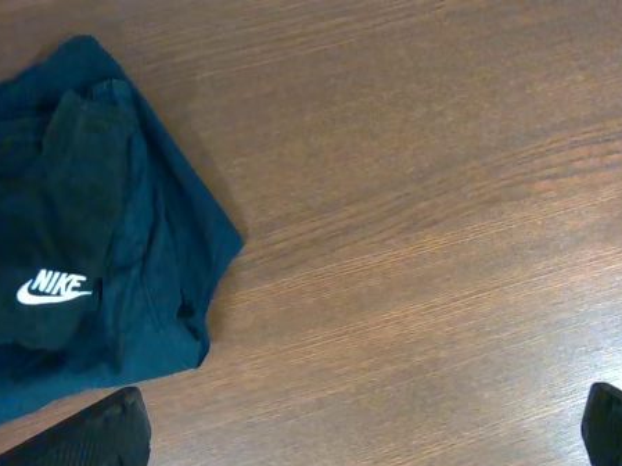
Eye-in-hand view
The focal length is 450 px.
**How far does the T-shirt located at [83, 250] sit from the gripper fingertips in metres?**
0.281 m

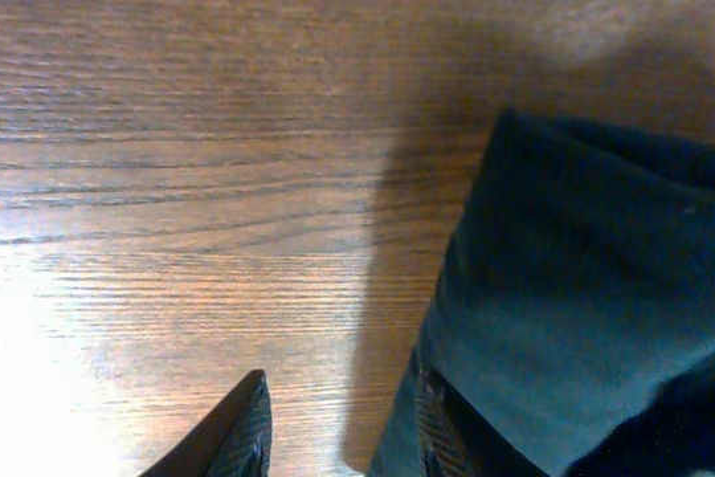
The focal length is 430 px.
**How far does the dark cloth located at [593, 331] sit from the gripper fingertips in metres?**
0.064 m

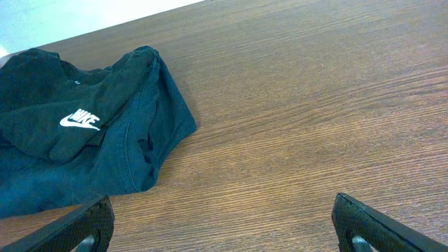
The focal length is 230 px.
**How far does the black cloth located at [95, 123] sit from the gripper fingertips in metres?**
0.208 m

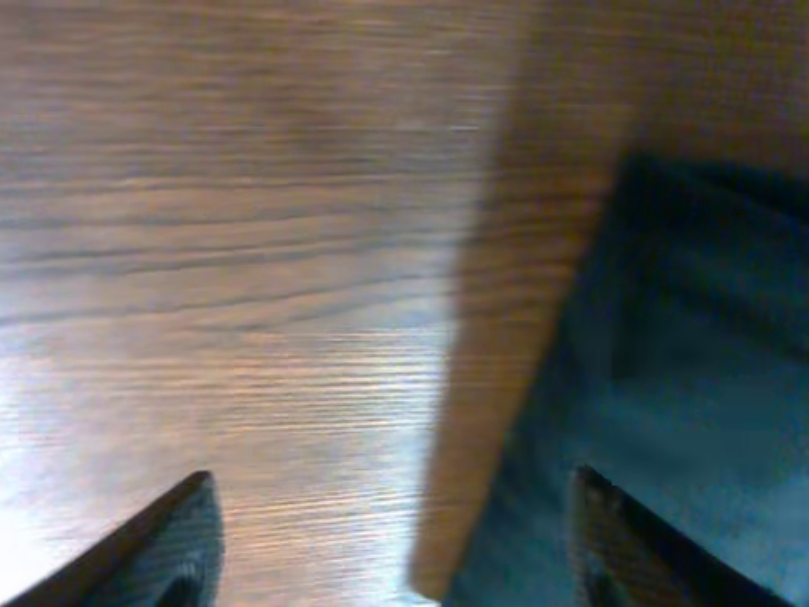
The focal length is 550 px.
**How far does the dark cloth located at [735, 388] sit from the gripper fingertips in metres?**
0.117 m

